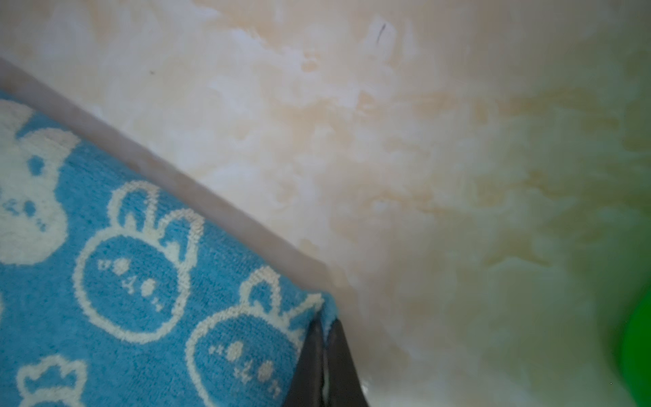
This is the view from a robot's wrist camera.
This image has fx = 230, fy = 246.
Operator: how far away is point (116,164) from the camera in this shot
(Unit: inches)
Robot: around 3.8 in
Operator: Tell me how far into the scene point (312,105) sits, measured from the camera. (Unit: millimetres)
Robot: around 96 mm
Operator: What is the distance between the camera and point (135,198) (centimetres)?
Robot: around 9.4 cm
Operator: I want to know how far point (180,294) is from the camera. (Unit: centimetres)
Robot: around 9.7 cm
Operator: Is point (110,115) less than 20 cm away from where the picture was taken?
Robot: yes
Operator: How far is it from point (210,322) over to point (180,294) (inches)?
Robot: around 0.7 in
